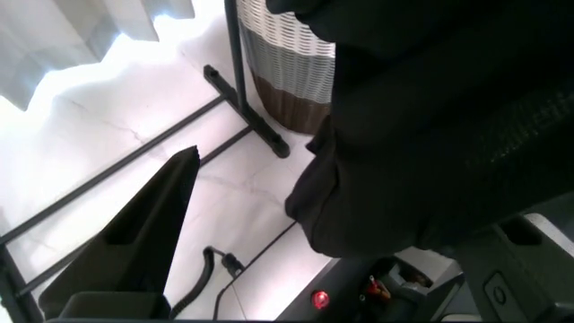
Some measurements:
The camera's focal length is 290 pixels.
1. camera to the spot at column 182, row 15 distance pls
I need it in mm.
~1013 millimetres
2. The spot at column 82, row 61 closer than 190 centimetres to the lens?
yes
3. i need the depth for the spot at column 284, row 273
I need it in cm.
~48.7 centimetres
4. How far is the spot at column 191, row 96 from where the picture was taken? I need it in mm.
~910 millimetres
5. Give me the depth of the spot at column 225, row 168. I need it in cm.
~82.4 centimetres
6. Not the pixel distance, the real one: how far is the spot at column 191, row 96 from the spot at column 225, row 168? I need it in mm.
~269 millimetres
